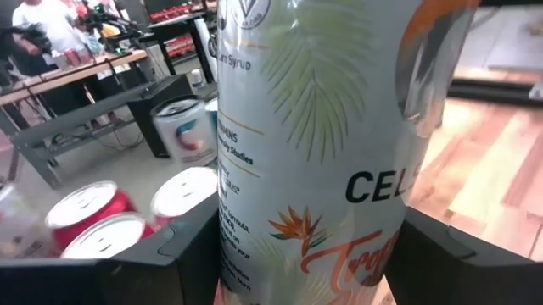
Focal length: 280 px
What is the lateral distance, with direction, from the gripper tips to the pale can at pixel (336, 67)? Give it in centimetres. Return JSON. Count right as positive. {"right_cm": 0.1}
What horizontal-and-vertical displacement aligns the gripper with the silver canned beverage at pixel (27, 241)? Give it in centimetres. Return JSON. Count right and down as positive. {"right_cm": -21.9, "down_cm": 9.3}
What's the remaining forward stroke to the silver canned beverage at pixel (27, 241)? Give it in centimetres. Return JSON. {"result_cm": 9.4}
